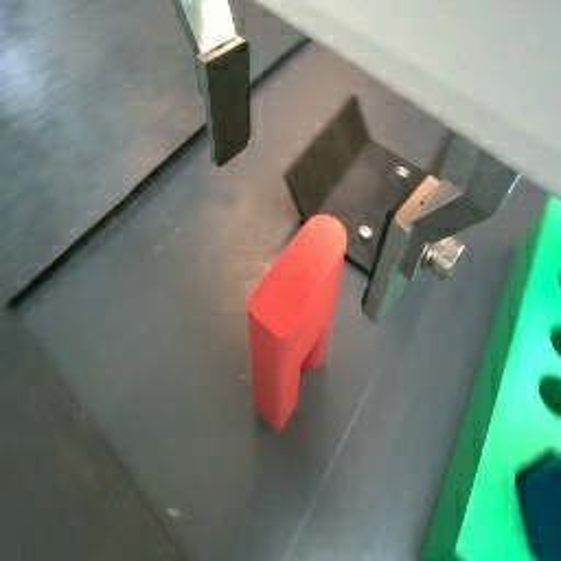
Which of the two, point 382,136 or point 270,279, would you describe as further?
point 382,136

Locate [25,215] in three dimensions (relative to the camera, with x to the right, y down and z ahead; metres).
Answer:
(-0.201, -0.041, 0.275)

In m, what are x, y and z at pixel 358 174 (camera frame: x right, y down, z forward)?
(0.084, -0.081, 0.341)

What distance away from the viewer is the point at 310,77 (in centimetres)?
42.7

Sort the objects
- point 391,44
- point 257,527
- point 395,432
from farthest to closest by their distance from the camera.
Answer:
point 395,432
point 257,527
point 391,44

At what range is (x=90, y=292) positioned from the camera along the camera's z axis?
0.284m

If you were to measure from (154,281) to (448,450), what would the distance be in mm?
243

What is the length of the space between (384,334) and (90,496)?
0.704 feet

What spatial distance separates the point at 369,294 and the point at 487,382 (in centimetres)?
15.1

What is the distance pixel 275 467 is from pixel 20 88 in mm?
299

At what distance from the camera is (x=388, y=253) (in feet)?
0.365

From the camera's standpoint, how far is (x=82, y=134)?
29.9cm

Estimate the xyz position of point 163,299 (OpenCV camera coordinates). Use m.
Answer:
(-0.091, 0.010, 0.282)

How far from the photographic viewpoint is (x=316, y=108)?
1.312 feet

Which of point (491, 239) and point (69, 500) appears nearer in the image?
point (69, 500)

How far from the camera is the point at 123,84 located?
0.321m

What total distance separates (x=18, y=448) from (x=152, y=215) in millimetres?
179

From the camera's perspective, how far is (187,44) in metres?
0.358

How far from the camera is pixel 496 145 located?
63mm

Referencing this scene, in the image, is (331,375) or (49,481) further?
(331,375)

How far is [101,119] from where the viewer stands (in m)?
0.309

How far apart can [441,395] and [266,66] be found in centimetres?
33.5

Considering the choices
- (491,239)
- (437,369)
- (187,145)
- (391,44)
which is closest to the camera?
(391,44)
